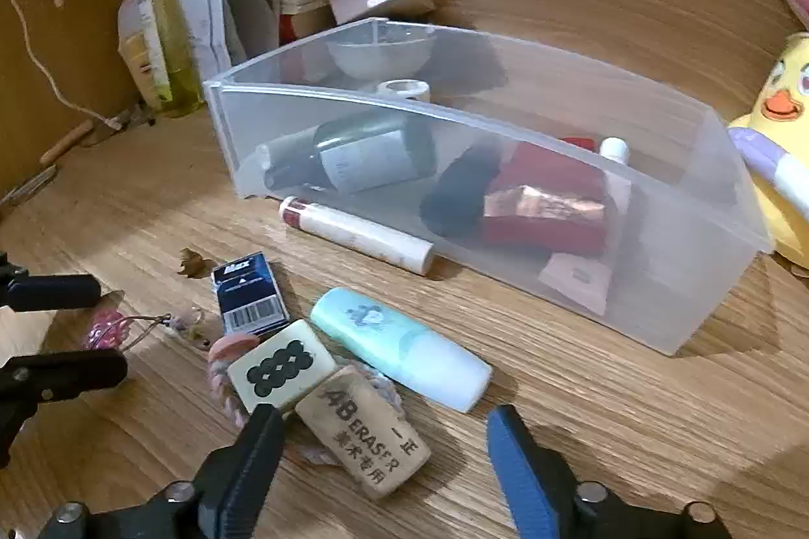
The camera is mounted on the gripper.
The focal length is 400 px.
**Question:** Which direction, left or right, should a viewer glance to move from the mahjong-tile keychain over to the mint-green tube in this picture?
**Answer:** Right

**Question:** If the camera were level and pointing due south, would the mahjong-tile keychain be toward the east or west?
**Answer:** East

**Question:** If the Max staple box at pixel column 250, row 292 is the target, which direction of camera turn would worsen the aim, left or right?
**Answer:** Right

**Question:** If both were identical tools, which would look smaller to this wrist camera, the red cap at pixel column 290, row 210 or the mahjong-tile keychain?
**Answer:** The red cap

